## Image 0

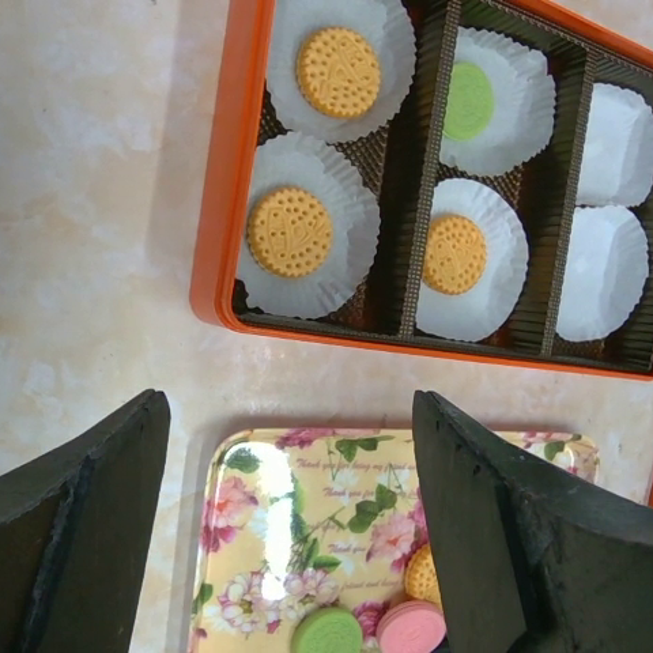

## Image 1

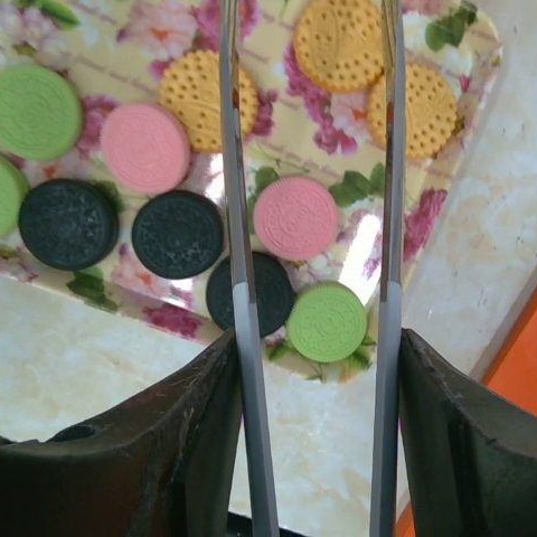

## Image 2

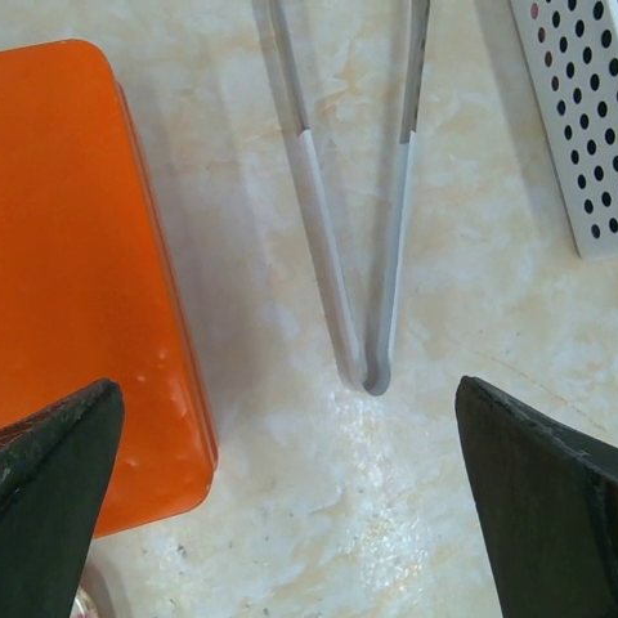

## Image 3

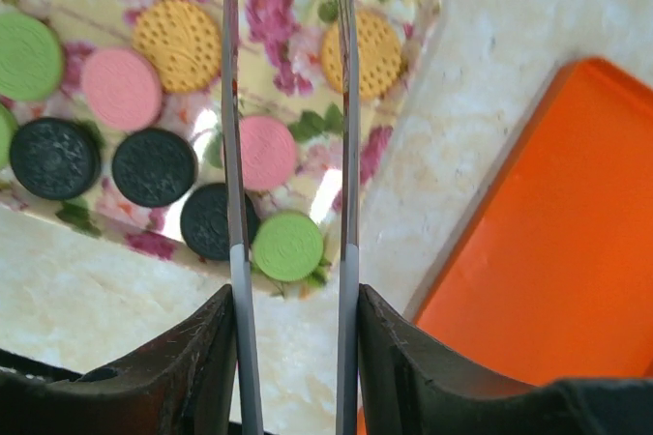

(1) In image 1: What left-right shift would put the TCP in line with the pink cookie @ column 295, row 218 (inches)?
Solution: left: 0.7 in
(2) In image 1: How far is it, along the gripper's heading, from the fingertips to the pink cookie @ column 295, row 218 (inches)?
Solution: ~4.2 in
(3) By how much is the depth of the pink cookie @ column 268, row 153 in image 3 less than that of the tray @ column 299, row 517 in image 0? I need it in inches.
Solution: 3.8 in
